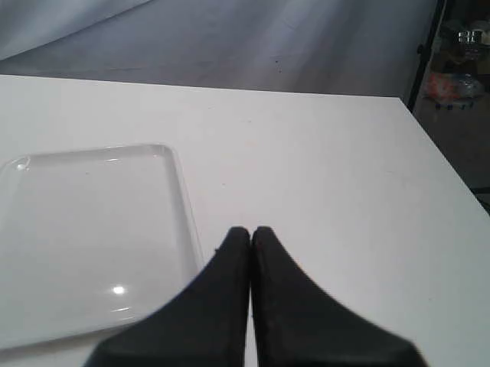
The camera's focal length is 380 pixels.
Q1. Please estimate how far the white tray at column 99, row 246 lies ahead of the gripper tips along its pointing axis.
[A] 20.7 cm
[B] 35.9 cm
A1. A

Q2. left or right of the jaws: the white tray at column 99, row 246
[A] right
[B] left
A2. B

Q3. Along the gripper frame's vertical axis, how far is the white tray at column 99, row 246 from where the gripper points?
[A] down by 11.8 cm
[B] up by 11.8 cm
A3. A

